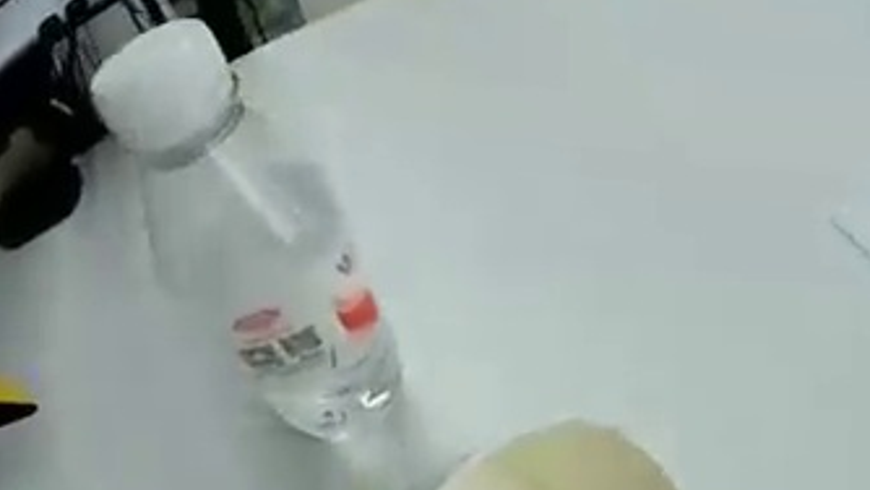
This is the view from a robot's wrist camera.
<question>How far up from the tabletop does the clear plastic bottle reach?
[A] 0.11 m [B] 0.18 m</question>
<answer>B</answer>
